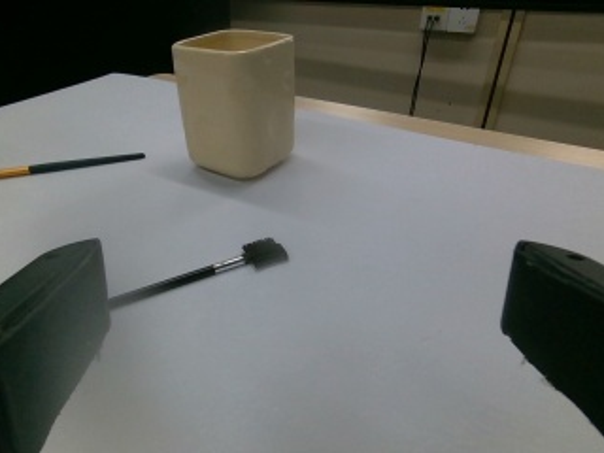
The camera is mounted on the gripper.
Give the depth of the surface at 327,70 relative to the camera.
That's 160.6 cm.
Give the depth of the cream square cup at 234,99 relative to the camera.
That's 31.5 cm.
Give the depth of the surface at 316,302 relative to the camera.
That's 24.3 cm.
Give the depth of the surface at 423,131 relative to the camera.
That's 50.9 cm.
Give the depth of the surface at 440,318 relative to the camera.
That's 23.5 cm.
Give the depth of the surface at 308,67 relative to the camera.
That's 163.5 cm.
